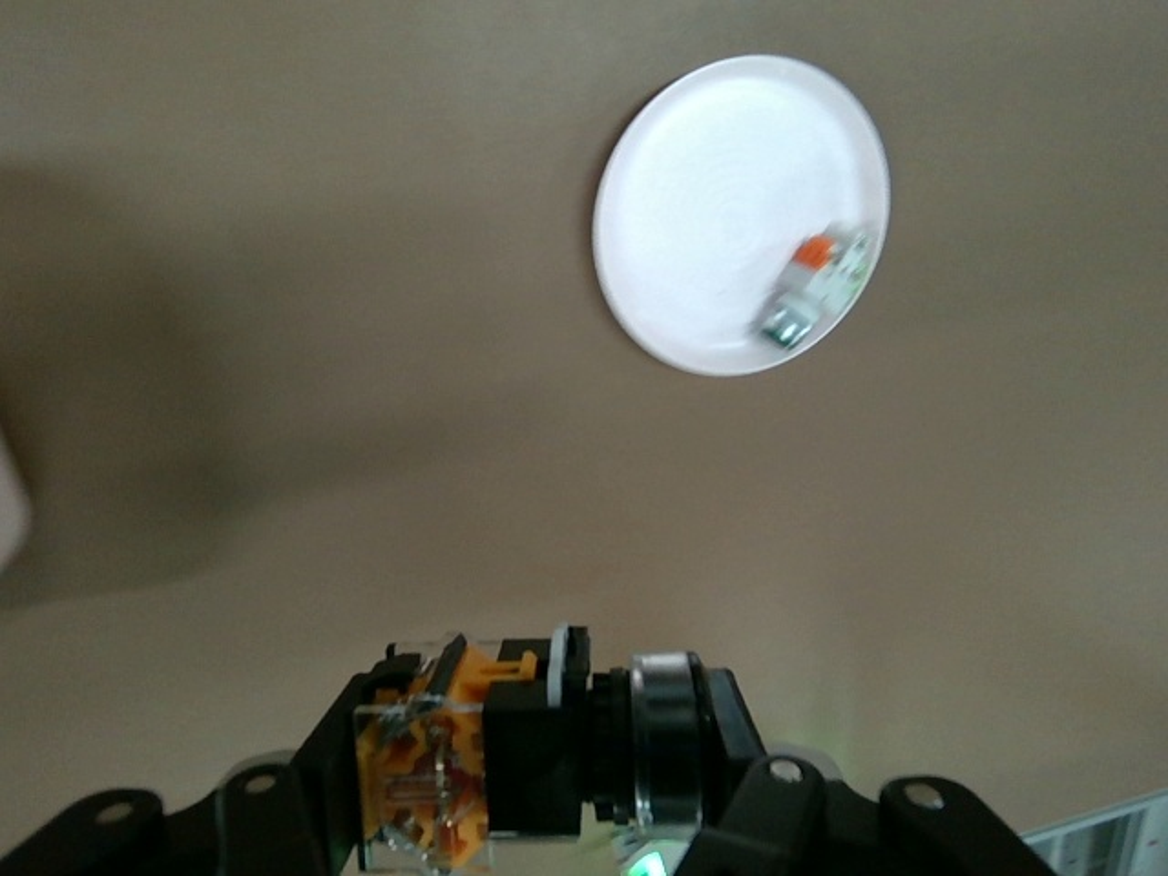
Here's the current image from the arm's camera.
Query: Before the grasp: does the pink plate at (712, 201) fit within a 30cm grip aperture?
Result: Yes.
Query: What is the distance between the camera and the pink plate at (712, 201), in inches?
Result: 17
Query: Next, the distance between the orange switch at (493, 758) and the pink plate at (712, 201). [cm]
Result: 38
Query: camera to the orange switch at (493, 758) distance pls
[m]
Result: 0.12
